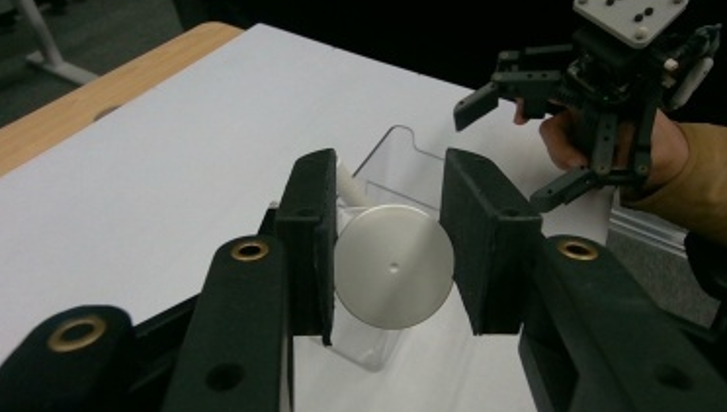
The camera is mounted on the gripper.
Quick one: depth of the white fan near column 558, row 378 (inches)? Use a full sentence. I'd need a view that shows the white fan, and this one doesn't.
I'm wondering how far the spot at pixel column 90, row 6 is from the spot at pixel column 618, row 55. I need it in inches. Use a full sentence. The direct distance between the spot at pixel column 618, row 55 and the spot at pixel column 90, row 6 works out to 97.6 inches.
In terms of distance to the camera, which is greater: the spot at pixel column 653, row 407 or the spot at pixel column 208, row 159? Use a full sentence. Out of the spot at pixel column 653, row 407 and the spot at pixel column 208, row 159, the one further from the camera is the spot at pixel column 208, row 159.
